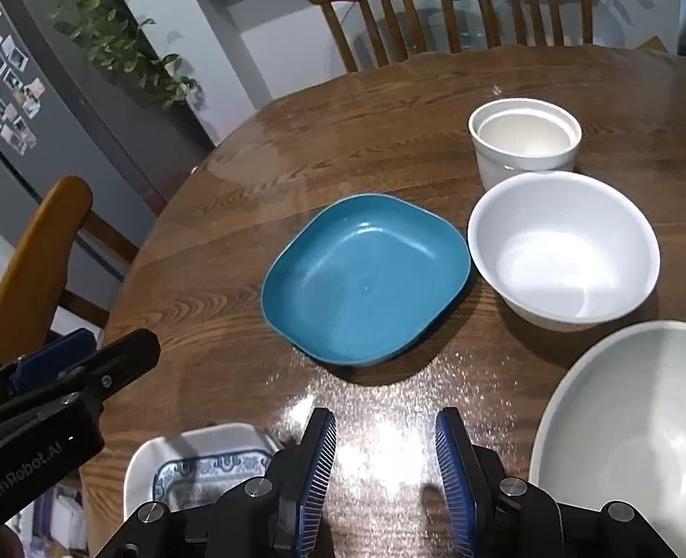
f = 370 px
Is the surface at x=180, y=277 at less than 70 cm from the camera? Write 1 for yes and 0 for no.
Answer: 1
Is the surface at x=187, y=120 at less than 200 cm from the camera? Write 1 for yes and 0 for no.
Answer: 1
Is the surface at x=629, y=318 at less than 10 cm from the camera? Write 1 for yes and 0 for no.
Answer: 0
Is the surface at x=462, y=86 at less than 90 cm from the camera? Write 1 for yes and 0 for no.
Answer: 1
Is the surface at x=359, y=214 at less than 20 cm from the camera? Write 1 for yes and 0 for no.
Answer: 0
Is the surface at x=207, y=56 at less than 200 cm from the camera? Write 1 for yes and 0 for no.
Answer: 1
